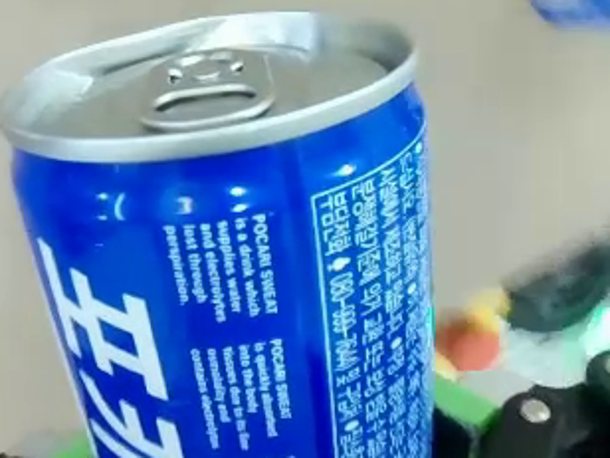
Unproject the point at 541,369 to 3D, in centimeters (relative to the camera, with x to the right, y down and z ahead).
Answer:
(21.1, 12.6, 61.1)

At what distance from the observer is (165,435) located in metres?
0.090

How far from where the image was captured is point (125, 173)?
0.078 m

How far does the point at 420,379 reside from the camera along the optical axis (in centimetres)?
10.4

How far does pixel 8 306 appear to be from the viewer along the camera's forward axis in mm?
311

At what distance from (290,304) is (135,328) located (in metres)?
0.019

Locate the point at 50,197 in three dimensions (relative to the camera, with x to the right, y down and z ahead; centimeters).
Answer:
(-3.0, -0.3, 8.1)

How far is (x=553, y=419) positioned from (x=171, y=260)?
0.220 ft

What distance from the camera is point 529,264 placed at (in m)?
0.406

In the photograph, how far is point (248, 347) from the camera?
8.5cm

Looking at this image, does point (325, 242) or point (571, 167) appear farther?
point (571, 167)

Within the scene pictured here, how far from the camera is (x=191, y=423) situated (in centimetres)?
8.9

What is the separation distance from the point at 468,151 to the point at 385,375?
29.2 centimetres

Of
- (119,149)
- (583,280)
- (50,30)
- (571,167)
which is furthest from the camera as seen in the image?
(583,280)

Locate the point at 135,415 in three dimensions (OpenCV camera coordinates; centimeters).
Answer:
(-2.2, 2.5, 9.0)

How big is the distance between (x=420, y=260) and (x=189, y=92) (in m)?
0.038

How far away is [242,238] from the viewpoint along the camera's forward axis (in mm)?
80

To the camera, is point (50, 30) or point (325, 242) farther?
point (50, 30)

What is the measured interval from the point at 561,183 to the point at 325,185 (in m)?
0.350

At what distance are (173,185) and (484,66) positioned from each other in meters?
0.314

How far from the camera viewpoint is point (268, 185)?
0.080m

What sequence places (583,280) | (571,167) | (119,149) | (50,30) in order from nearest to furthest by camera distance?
(119,149)
(50,30)
(571,167)
(583,280)
